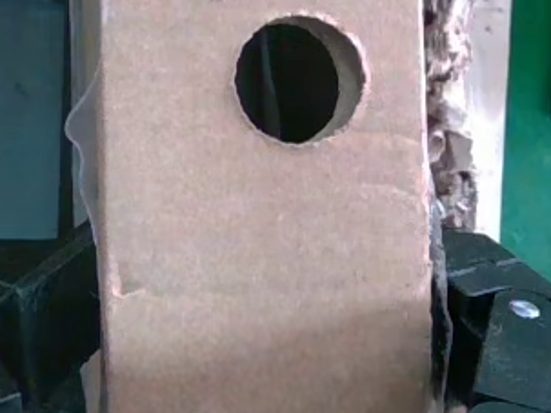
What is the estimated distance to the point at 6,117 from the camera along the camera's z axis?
0.375 m

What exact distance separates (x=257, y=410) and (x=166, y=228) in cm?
3.1

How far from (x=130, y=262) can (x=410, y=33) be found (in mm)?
55

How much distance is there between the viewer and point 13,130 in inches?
14.83

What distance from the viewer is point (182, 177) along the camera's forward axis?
11.7 cm

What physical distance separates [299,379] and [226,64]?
4.9 centimetres

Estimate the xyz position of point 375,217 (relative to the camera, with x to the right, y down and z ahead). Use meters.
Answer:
(0.015, 0.002, 0.123)

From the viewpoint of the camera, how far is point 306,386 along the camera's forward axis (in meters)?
0.123

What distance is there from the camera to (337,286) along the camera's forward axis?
0.403 ft

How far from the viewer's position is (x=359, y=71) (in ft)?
0.400

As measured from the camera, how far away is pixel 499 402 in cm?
9.7

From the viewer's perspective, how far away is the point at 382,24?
12.2 cm

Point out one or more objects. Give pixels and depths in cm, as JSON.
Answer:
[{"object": "box", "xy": [264, 188], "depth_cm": 12.0}]

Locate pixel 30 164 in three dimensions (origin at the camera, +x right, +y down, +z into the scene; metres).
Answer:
(-0.122, -0.021, 0.382)

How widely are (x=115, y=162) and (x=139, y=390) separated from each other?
0.112 ft
